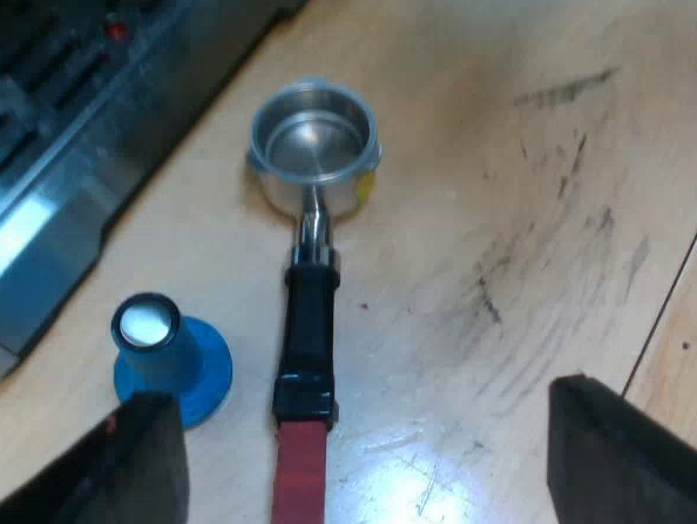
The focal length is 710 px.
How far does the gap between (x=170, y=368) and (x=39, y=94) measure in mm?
136

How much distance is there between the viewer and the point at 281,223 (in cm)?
35.9

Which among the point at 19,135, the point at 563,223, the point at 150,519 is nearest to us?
the point at 150,519

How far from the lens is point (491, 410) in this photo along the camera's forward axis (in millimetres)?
324

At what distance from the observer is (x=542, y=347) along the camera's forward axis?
0.34m

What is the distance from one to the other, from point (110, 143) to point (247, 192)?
0.07m

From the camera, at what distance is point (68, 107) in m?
0.31

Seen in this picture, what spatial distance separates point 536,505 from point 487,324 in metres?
0.08

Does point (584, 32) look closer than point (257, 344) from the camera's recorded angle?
No

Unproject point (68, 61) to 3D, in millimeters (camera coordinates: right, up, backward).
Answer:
(-124, 89, -321)

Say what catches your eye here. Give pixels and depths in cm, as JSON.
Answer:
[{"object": "blue tamper", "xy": [170, 361], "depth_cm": 26.8}, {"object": "metal holder", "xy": [313, 143], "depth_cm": 35.7}]

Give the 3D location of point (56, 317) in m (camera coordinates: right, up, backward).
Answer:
(-0.135, -0.026, -0.332)

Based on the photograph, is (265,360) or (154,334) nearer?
(154,334)

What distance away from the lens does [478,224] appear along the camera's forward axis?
36.4cm

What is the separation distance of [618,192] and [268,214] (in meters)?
0.18

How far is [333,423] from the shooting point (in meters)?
0.31

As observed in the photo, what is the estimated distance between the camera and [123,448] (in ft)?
0.31

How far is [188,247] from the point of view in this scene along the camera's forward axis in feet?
1.15
